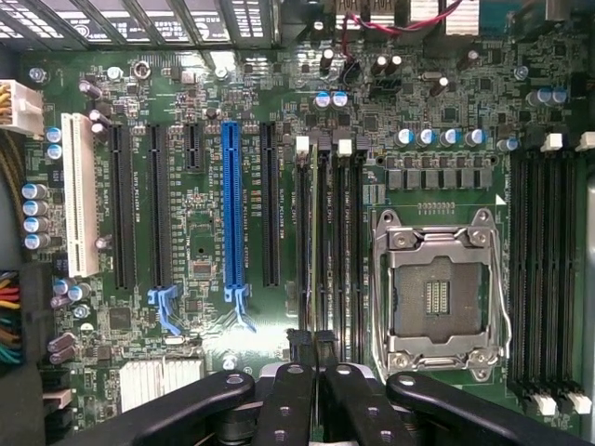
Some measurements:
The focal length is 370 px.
Going straight from the white latch at pixel [303, 144] to the ram at pixel [310, 242] covers 0.05 m.
From where the picture was taken, the socket at pixel [436, 294] is about 0.21 m away.
The vector from pixel [165, 51] to the socket at pixel [436, 294] has a length of 0.21 m.
The z-distance from the camera to the white latch at pixel [303, 144] is 0.19 m.
When the ram at pixel [310, 242] and pixel [345, 386] are compared by distance to the camera, the closer is pixel [345, 386].
